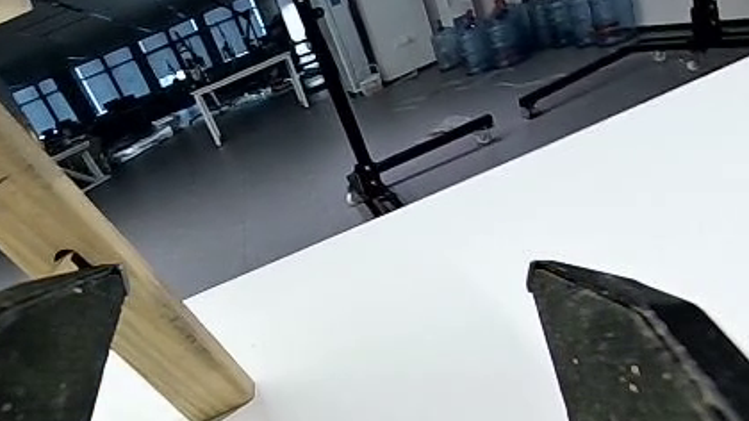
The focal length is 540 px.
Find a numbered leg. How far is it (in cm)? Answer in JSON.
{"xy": [25, 223], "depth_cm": 22.4}
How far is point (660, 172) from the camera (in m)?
0.345
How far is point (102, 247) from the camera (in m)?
0.234
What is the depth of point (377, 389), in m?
0.263
